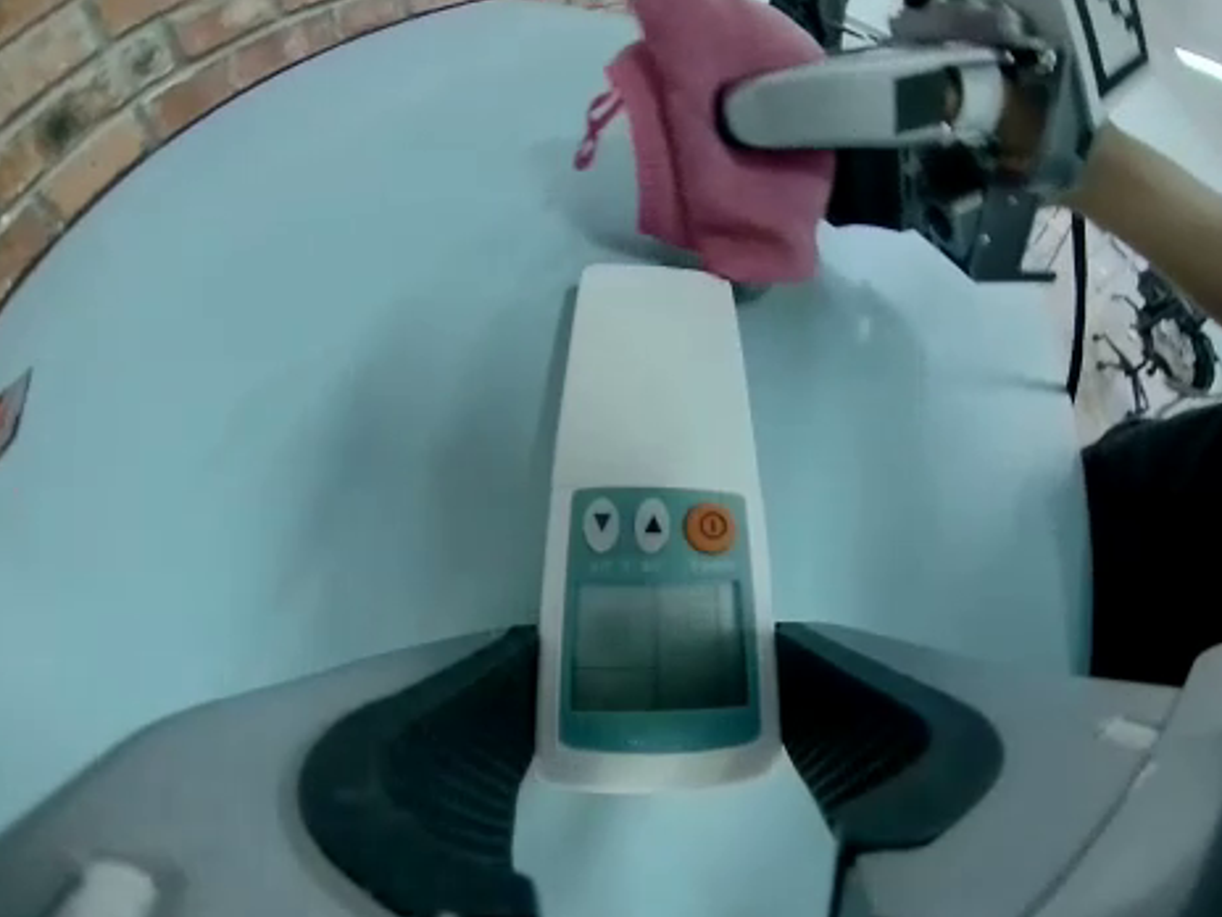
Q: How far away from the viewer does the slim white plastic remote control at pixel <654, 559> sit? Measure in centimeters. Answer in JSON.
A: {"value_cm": 9.1}
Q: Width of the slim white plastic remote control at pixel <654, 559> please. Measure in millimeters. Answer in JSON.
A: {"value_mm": 54}
